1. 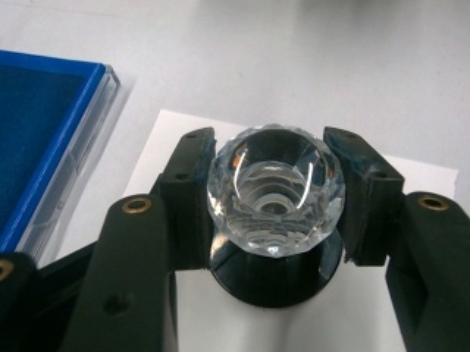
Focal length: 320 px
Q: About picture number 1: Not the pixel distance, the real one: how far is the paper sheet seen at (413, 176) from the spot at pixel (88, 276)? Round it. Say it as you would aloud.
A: fourteen centimetres
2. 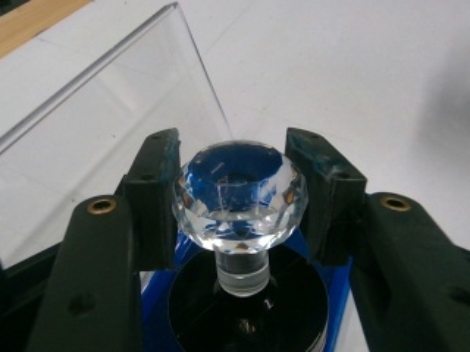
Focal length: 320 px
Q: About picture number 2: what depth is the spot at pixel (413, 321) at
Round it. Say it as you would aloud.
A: six centimetres
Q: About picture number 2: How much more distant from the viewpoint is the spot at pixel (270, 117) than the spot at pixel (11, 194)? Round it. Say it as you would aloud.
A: five centimetres
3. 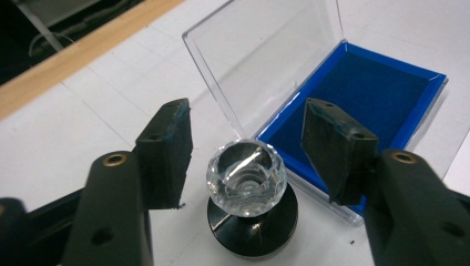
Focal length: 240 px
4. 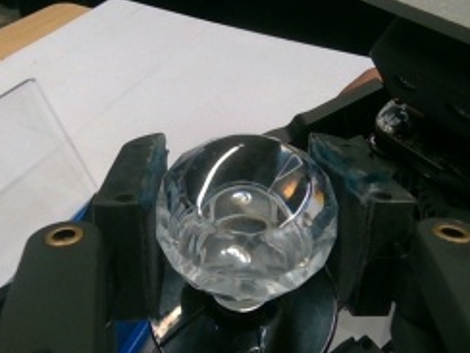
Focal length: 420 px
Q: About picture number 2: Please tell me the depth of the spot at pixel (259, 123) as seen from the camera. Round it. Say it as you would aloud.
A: twenty-three centimetres
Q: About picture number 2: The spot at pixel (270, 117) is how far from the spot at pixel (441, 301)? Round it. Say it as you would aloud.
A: nineteen centimetres
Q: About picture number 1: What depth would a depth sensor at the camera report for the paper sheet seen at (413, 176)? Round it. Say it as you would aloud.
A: fourteen centimetres
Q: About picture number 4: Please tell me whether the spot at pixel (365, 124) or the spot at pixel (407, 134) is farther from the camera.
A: the spot at pixel (365, 124)
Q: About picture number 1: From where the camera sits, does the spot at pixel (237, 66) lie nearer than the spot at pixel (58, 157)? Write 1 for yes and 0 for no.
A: 0
